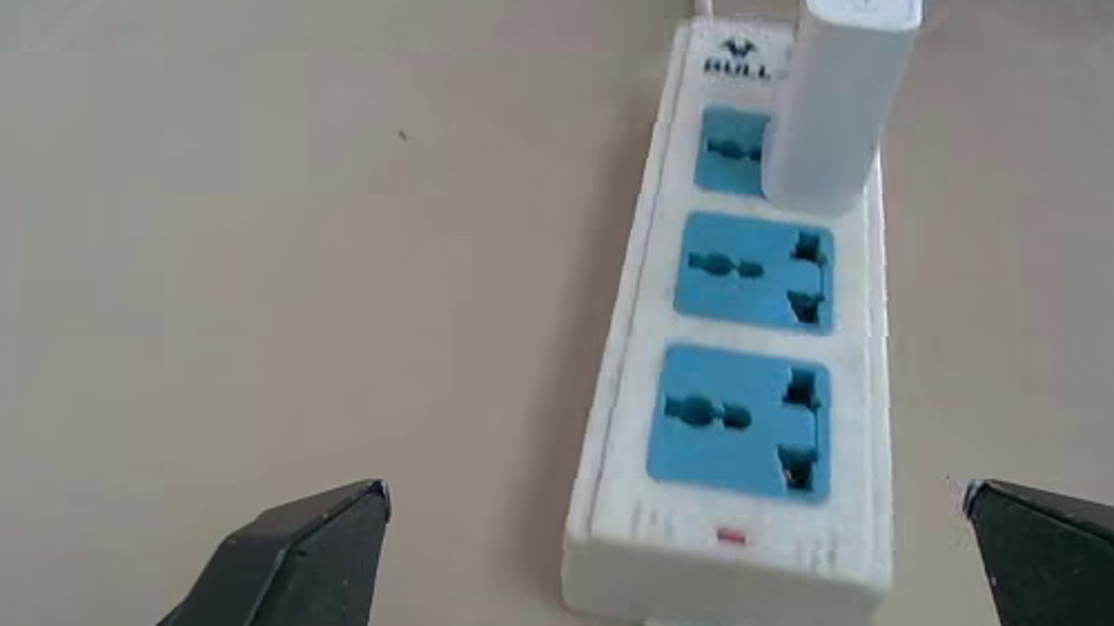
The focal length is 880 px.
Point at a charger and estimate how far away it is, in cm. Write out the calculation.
Pixel: (843, 65)
Endpoints: (789, 61), (898, 86)
Size in pixels = √((898 − 789)² + (86 − 61)²) = 112 px
Actual size ≈ 2.2 cm
Distance = focal length × actual size ÷ size in pixels = 880 × 2.2 ÷ 112 = 17.3 cm
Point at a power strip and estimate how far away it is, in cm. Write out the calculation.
Pixel: (747, 357)
Endpoints: (611, 323), (887, 382)
Size in pixels = √((887 − 611)² + (382 − 323)²) = 282 px
Actual size ≈ 5.7 cm
Distance = focal length × actual size ÷ size in pixels = 880 × 5.7 ÷ 282 = 17.8 cm
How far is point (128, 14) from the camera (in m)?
0.307
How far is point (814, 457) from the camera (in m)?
0.163
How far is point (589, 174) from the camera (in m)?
0.262
